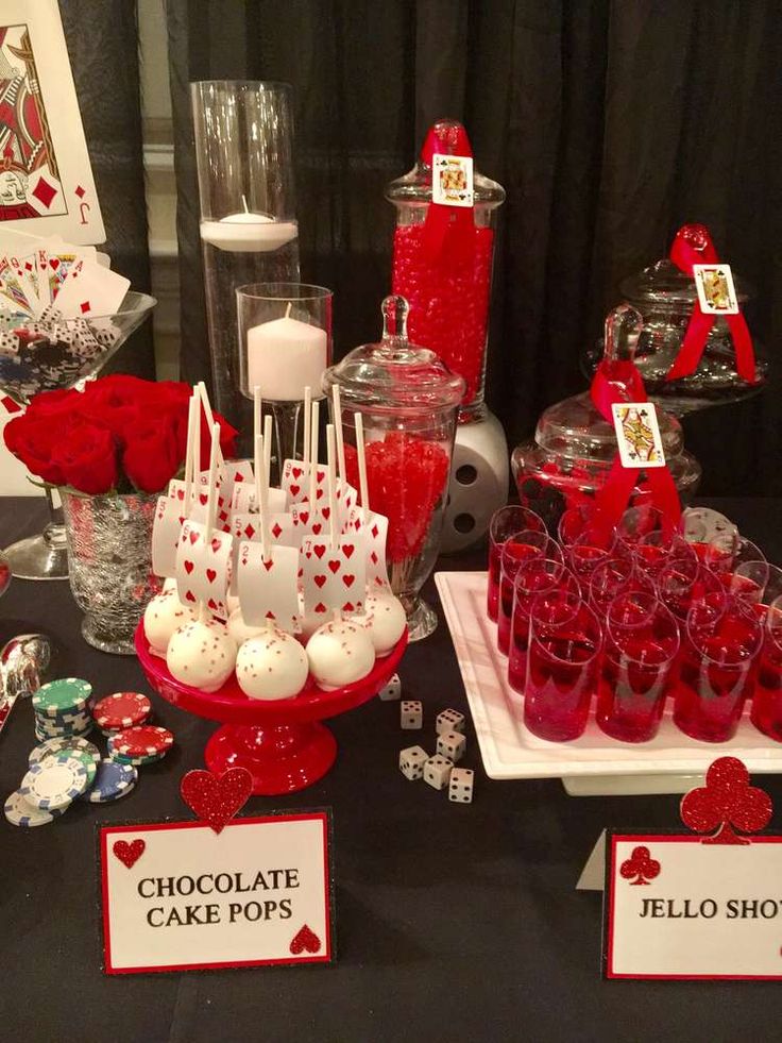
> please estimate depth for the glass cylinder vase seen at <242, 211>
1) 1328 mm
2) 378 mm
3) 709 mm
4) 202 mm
1
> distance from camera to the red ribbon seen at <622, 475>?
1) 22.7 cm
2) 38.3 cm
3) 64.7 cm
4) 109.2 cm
4
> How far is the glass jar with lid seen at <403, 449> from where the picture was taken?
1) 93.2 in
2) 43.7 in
2
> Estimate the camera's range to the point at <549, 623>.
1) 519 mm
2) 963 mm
2
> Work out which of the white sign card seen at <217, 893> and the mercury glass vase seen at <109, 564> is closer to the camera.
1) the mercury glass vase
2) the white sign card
2
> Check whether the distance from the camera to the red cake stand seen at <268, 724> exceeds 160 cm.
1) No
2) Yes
1
